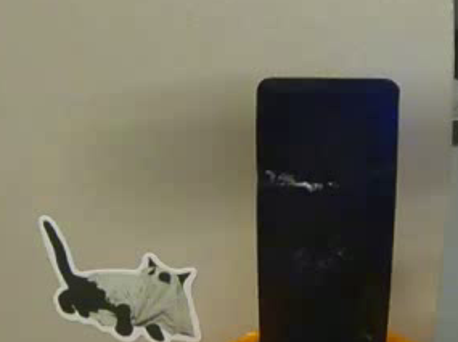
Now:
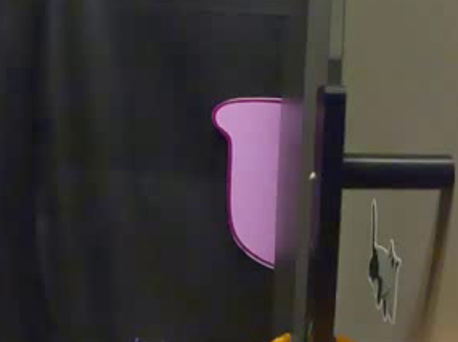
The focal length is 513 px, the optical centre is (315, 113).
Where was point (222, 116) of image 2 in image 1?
hidden
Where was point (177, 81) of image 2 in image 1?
hidden
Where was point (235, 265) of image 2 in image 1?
hidden
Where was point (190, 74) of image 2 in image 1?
hidden
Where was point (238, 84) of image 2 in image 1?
hidden
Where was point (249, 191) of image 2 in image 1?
hidden
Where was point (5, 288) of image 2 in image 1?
out of view
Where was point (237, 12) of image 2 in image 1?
out of view
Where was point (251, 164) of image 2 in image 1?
hidden
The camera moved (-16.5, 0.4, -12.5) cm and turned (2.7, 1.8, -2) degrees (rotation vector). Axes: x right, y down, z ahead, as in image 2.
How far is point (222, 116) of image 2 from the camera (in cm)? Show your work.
In image 1: hidden, so can't triangulate
Estimated depth ~ 73.7 cm
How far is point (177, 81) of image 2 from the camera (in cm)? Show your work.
In image 1: hidden, so can't triangulate
Estimated depth ~ 74.3 cm
